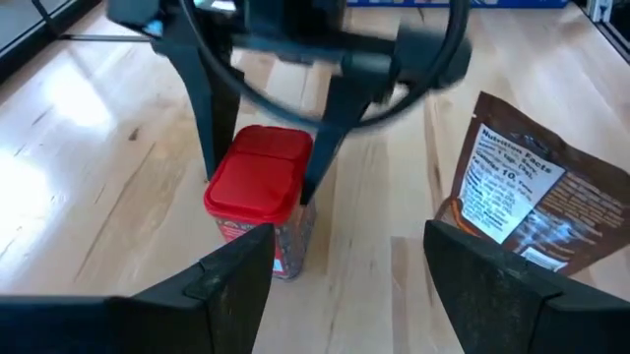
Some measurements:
<question>Which of the small red box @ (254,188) and the packet is closer to the fingertips?</question>
<answer>The small red box</answer>
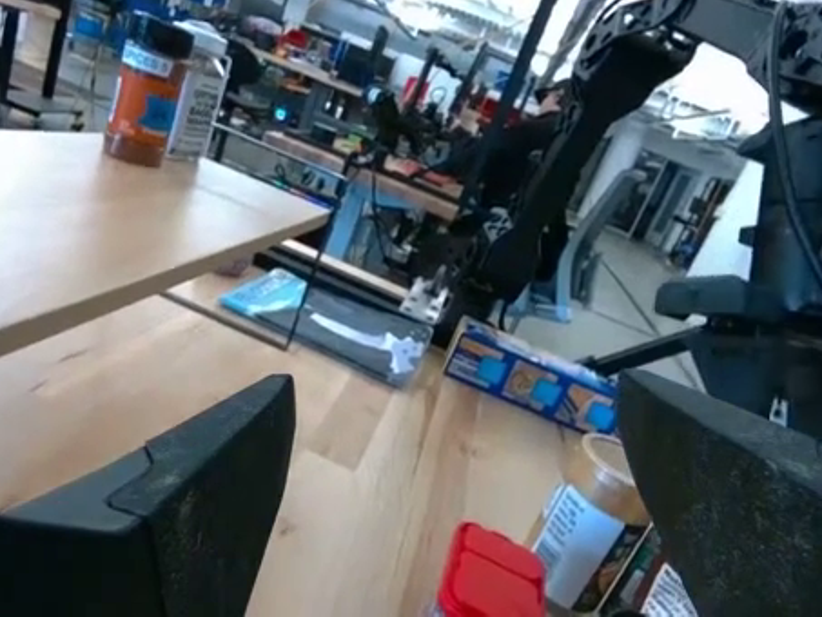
<question>Which of the red box @ (494,574) and the jar @ (151,71) is closer to the fingertips?</question>
<answer>The red box</answer>
